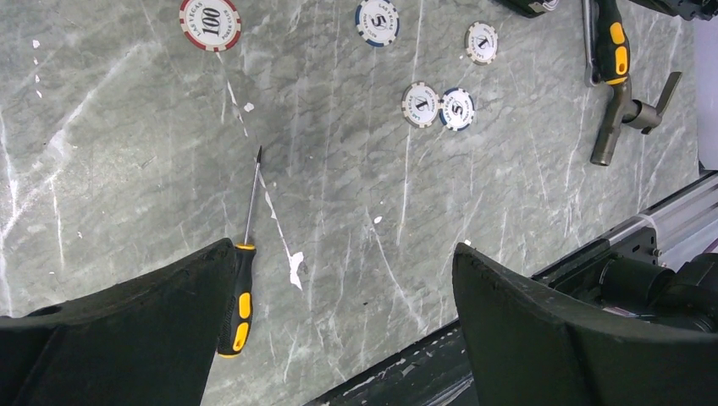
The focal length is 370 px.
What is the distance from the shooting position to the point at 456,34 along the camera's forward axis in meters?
0.337

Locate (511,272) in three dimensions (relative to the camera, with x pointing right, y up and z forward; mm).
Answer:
(46, -20, 109)

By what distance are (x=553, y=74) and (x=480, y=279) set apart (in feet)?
1.203

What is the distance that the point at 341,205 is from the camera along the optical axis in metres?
0.313

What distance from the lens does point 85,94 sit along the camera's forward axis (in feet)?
0.764

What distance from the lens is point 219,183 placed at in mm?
272

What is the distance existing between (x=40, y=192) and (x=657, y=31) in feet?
2.142

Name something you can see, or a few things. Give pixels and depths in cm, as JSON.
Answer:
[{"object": "loose round chips", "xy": [421, 104], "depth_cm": 32.8}]

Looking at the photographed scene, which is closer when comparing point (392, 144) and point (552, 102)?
point (392, 144)

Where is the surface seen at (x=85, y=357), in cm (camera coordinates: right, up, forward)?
(-5.1, -2.8, 6.7)

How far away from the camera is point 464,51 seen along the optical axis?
1.126ft

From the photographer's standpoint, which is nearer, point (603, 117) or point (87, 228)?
point (87, 228)

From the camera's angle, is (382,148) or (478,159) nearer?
(382,148)

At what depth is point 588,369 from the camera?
0.061m

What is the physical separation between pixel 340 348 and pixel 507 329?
26.2 centimetres

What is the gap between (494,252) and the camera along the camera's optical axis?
1.280 ft

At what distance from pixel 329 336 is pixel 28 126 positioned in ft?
0.865

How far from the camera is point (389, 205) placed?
1.088 ft
